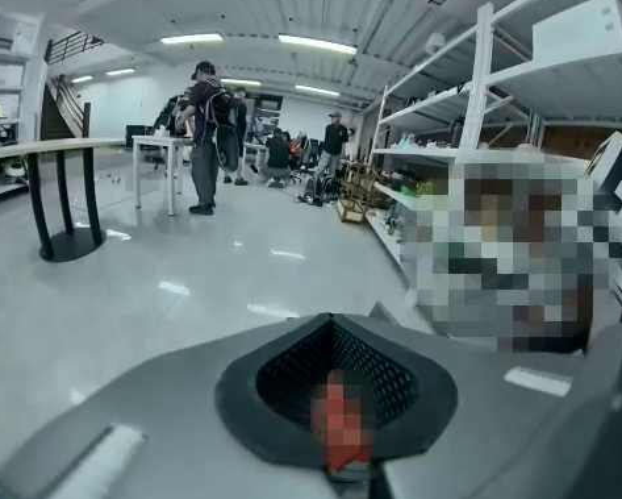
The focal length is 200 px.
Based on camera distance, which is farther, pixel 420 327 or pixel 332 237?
pixel 332 237

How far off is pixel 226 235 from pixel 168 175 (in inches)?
32.04

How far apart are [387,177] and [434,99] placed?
38.17 inches

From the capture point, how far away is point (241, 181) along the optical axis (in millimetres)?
3380

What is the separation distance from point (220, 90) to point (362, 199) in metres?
2.234

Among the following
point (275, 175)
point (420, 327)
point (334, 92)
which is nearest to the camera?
point (420, 327)

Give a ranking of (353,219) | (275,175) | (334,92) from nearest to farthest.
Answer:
(353,219) → (275,175) → (334,92)

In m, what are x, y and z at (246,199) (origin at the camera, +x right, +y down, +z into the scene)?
(-0.916, -0.685, 2.687)

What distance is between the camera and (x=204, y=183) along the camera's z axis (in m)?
1.803

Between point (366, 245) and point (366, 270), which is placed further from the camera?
point (366, 245)

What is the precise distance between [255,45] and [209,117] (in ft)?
9.611

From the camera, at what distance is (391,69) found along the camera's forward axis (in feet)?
8.676

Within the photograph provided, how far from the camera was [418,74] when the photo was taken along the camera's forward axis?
4.264 feet

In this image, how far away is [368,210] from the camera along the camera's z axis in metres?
2.455

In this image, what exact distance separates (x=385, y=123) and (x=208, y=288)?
2693 millimetres

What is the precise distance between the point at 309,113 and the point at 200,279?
5.187 metres

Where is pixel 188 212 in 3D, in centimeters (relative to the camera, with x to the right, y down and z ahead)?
(-130.0, -35.5, 193.0)

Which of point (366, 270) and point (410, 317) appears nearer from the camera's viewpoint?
point (410, 317)

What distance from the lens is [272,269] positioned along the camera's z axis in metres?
1.370

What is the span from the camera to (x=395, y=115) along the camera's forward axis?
175.3 cm

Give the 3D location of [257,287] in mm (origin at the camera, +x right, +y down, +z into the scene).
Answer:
(-319, 229, 1178)

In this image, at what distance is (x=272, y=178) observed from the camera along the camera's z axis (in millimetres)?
3618

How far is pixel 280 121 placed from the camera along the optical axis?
475.4cm
